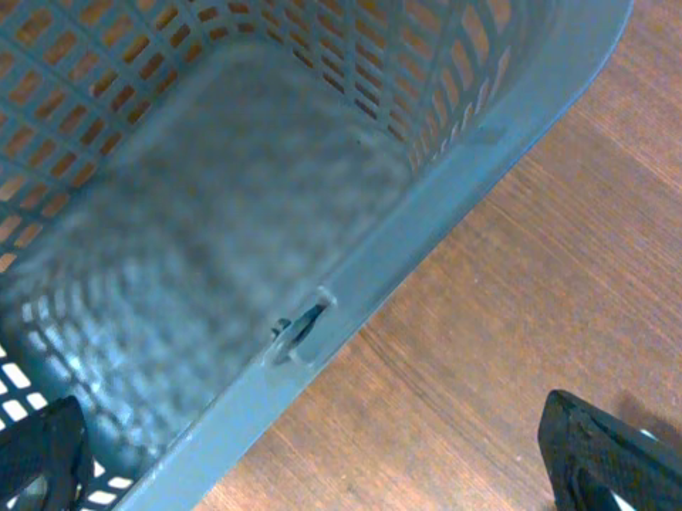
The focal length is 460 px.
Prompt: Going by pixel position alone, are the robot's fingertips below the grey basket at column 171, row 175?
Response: Yes.

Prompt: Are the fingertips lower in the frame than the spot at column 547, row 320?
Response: Yes.

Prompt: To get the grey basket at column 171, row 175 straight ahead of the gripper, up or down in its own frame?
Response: Down.

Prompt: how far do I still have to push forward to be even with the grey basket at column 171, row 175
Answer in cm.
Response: 33.1 cm.

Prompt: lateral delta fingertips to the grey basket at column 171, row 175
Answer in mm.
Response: Left 131 mm.

